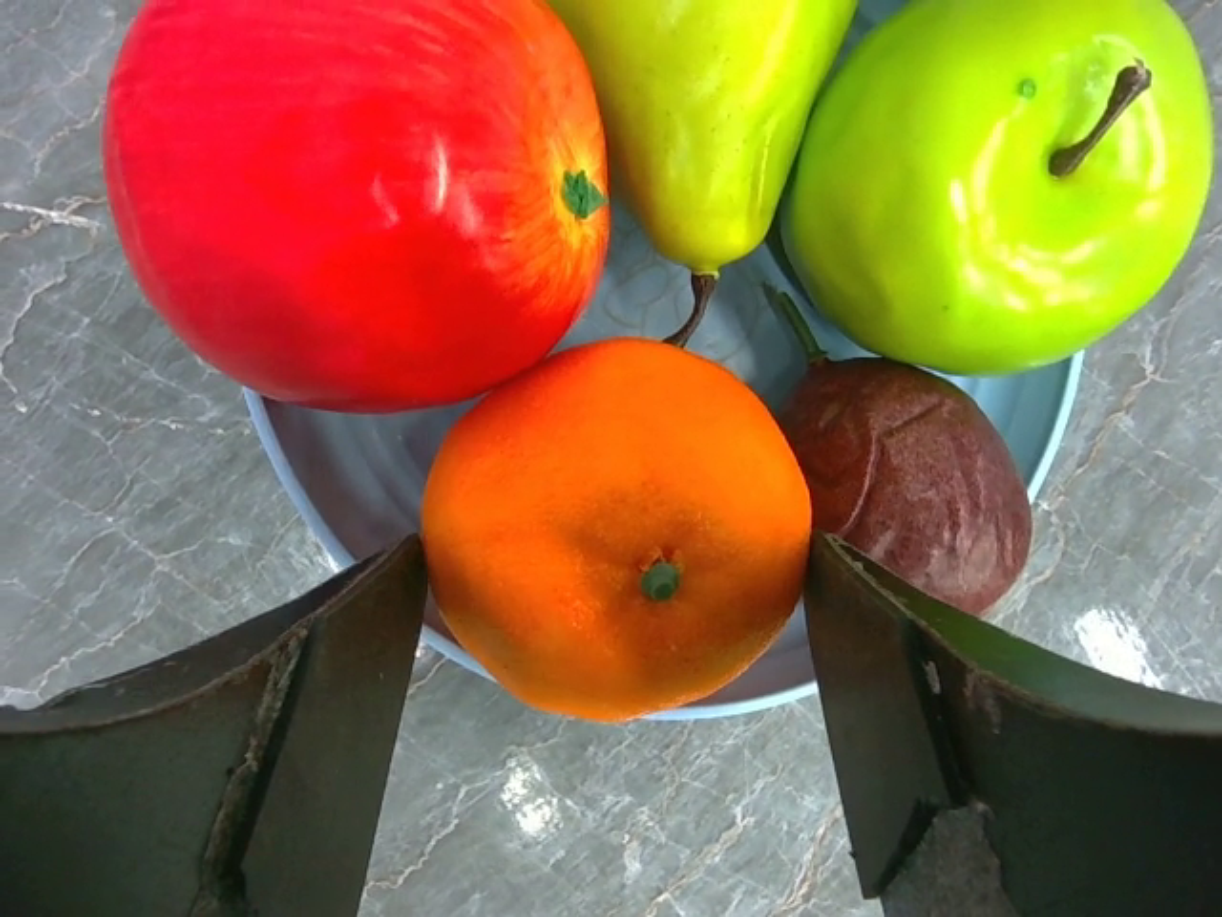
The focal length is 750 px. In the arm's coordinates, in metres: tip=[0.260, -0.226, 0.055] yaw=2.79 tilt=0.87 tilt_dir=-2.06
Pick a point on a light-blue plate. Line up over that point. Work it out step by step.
Light-blue plate: at (350, 469)
Going straight down, the gripper lands at: (613, 554)
Error right in the image: about -0.055 m
Error up in the image: about 0.017 m
Image right, in the arm's axes = (cos(yaw), sin(yaw)) = (cos(2.79), sin(2.79)) = (-0.939, 0.344)
Image up, in the arm's axes = (-sin(yaw), cos(yaw)) = (-0.344, -0.939)
Move = error right * image right + error up * image up = -0.055 * (-0.939, 0.344) + 0.017 * (-0.344, -0.939) = (0.046, -0.035) m
New position = tip + move = (0.260, -0.226) + (0.046, -0.035) = (0.306, -0.261) m
Distance to move = sqrt(0.046^2 + (-0.035)^2) = 0.058 m
Lined up before the move (within 0.02 m)? 0.058 >= 0.02, so no
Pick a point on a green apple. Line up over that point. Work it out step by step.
Green apple: at (1003, 170)
Going straight down, the gripper lands at: (613, 554)
Error right in the image: about 0.064 m
Error up in the image: about 0.069 m
Image right, in the arm's axes = (cos(yaw), sin(yaw)) = (cos(2.79), sin(2.79)) = (-0.939, 0.344)
Image up, in the arm's axes = (-sin(yaw), cos(yaw)) = (-0.344, -0.939)
Move = error right * image right + error up * image up = 0.064 * (-0.939, 0.344) + 0.069 * (-0.344, -0.939) = (-0.084, -0.043) m
New position = tip + move = (0.260, -0.226) + (-0.084, -0.043) = (0.176, -0.269) m
Distance to move = sqrt((-0.084)^2 + (-0.043)^2) = 0.094 m
Lined up before the move (within 0.02 m)? 0.094 >= 0.02, so no
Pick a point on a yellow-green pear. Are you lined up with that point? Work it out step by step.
Yellow-green pear: at (707, 85)
Going straight down, the gripper lands at: (613, 554)
Error right in the image: about 0.014 m
Error up in the image: about 0.086 m
Image right, in the arm's axes = (cos(yaw), sin(yaw)) = (cos(2.79), sin(2.79)) = (-0.939, 0.344)
Image up, in the arm's axes = (-sin(yaw), cos(yaw)) = (-0.344, -0.939)
Move = error right * image right + error up * image up = 0.014 * (-0.939, 0.344) + 0.086 * (-0.344, -0.939) = (-0.043, -0.076) m
New position = tip + move = (0.260, -0.226) + (-0.043, -0.076) = (0.217, -0.302) m
Distance to move = sqrt((-0.043)^2 + (-0.076)^2) = 0.087 m
Lined up (within 0.02 m)? 0.087 >= 0.02, so no
